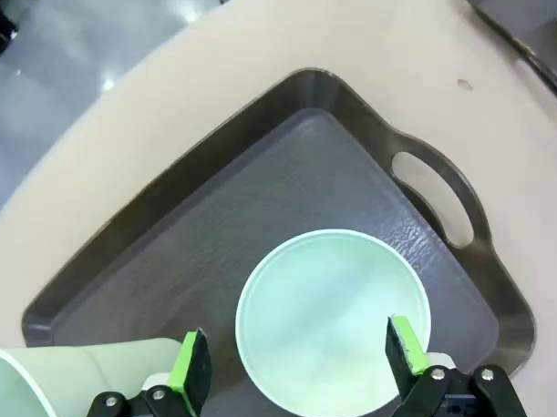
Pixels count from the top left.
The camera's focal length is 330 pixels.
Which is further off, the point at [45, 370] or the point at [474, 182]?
point at [474, 182]
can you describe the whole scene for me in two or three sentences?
a dark tray with a cutout handle sits on a beige tabletop, with a round mint green bowl on it. another pale green container is at the lower left, and two black gripper fingers with bright green tips reach in from the bottom. part of another dark object shows at the top right, and a shiny grey floor is visible at the top left.
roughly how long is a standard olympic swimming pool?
50 metres
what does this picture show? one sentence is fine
it shows a gripper's view of a mint green bowl on a dark tray, with another pale green container at the lower left.
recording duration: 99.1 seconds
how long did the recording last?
99.1 seconds
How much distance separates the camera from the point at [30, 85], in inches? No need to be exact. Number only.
65
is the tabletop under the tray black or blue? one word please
beige
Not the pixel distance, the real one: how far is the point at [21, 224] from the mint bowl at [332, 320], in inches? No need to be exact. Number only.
14
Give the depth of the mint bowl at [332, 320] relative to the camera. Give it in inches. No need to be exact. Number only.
9
